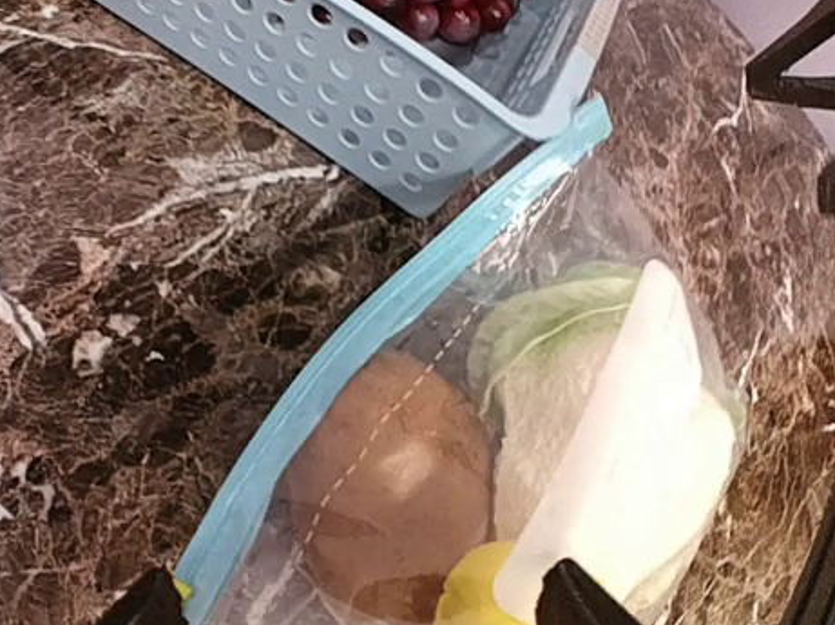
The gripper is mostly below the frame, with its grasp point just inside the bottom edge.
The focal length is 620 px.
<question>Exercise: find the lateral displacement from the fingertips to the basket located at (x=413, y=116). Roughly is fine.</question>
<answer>2 cm to the right</answer>
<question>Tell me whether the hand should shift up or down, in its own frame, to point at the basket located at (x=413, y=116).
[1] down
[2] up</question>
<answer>2</answer>
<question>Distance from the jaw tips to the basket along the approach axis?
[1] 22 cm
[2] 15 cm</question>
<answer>2</answer>
